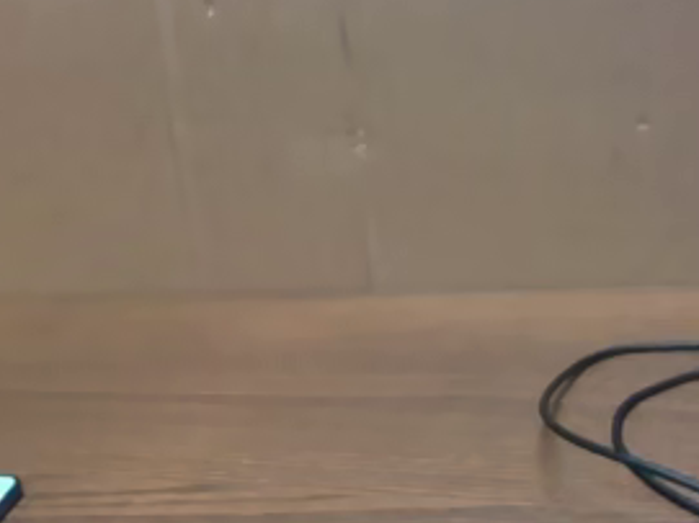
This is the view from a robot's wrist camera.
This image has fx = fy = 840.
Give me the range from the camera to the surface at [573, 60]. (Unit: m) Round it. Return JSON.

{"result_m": 0.57}

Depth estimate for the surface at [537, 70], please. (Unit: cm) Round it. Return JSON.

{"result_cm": 58}

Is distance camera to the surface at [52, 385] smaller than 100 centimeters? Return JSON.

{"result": true}

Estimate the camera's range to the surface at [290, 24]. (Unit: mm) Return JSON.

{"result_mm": 610}

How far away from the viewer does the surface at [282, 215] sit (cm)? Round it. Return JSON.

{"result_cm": 66}

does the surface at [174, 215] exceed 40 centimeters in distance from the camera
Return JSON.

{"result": true}

